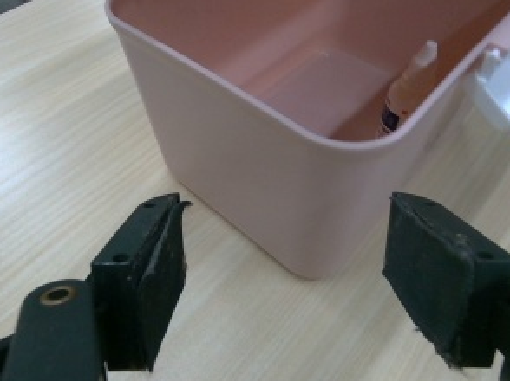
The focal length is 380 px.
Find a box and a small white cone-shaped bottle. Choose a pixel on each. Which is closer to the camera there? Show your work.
Box: at (268, 61), depth ≈ 31.5 cm
Small white cone-shaped bottle: at (411, 87), depth ≈ 23.9 cm
Depths: 23.9 < 31.5
Closer to the camera: small white cone-shaped bottle
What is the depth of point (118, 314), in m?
0.071
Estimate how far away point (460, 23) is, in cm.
26.6
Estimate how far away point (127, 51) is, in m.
0.185
